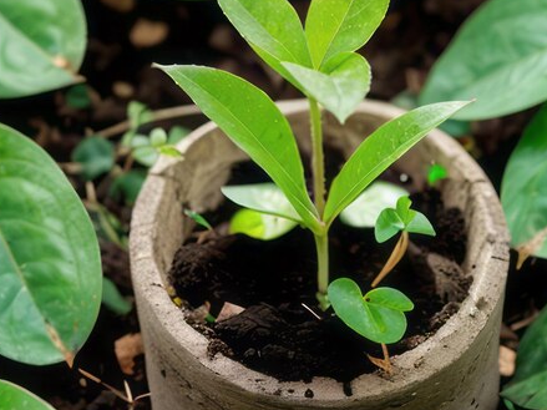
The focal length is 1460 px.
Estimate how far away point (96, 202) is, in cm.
61.0
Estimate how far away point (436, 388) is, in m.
0.46
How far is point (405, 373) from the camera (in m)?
0.45
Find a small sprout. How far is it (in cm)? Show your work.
Position in the image: (370, 309)
Opposite edges: (328, 290), (405, 325)
Size in the image = √((405 − 328)² + (325 − 290)²) = 85 px
True size ≈ 2.6 cm
Distance = focal length × true size ÷ size in the image = 1460 × 2.6 ÷ 85 = 44.7 cm
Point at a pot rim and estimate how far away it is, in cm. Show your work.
Position in the image: (332, 388)
Opposite edges: (133, 279), (500, 287)
Size in the image = √((500 − 133)² + (287 − 279)²) = 367 px
True size ≈ 11.8 cm
Distance = focal length × true size ÷ size in the image = 1460 × 11.8 ÷ 367 = 46.9 cm
